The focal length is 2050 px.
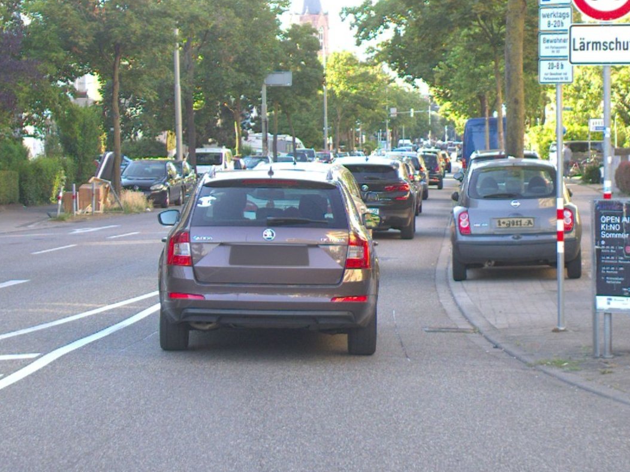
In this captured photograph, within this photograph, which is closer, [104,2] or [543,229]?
[543,229]

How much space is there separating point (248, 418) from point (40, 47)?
156 feet

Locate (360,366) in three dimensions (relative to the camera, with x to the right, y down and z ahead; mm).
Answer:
(347, 999, 15792)

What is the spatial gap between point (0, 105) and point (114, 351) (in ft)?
120

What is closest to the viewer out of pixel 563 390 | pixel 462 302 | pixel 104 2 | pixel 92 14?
pixel 563 390

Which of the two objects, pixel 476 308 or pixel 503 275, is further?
pixel 503 275

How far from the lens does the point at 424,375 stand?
15.3 m

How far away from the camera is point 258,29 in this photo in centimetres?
7412

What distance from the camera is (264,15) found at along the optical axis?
79.7 m

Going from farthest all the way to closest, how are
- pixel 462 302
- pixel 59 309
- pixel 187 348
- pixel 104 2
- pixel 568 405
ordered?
1. pixel 104 2
2. pixel 462 302
3. pixel 59 309
4. pixel 187 348
5. pixel 568 405

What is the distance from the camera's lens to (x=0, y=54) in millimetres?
54768

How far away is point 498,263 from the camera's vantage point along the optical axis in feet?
85.1

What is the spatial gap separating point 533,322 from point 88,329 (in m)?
4.47

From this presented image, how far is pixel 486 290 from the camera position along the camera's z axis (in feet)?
80.6

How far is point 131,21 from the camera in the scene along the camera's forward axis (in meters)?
58.7

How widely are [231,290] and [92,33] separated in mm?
43342

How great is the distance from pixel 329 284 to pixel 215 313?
87 centimetres

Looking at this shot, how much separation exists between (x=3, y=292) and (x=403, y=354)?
7937mm

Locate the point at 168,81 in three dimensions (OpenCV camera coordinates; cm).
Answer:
(-524, -550, 7323)

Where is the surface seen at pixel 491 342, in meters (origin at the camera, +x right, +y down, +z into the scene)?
(1.58, 0.94, 18.41)

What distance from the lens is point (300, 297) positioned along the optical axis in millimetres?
15128

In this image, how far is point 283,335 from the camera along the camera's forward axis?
50.4 feet

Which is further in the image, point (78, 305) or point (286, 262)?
point (78, 305)
